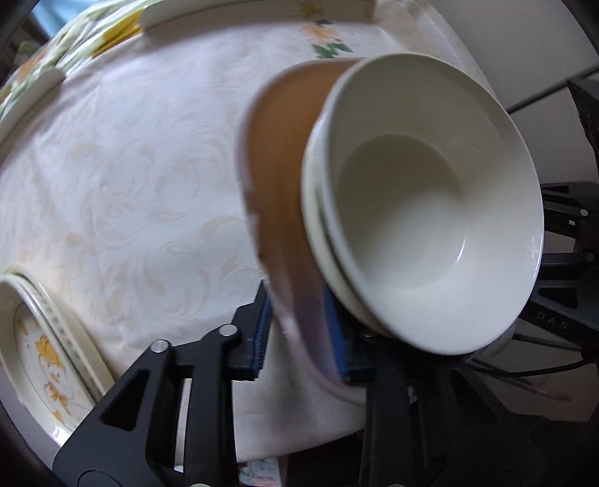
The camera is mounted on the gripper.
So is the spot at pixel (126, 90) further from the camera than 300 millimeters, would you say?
no
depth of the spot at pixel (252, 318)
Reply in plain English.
About 85 millimeters.
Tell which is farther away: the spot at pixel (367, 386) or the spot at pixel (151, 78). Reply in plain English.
I think the spot at pixel (151, 78).
